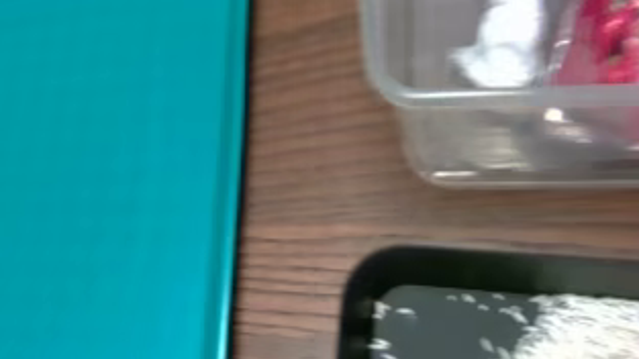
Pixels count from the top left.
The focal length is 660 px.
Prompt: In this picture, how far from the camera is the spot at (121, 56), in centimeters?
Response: About 38.5 centimeters from the camera.

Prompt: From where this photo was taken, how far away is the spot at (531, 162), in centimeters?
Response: Roughly 30.8 centimeters from the viewpoint.

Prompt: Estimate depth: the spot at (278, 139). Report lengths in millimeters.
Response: 351 millimeters.

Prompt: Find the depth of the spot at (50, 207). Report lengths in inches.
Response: Around 14.2 inches.

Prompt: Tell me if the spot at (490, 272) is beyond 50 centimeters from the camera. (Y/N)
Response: N

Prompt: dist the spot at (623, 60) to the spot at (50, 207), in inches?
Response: Somewhere around 11.7 inches.

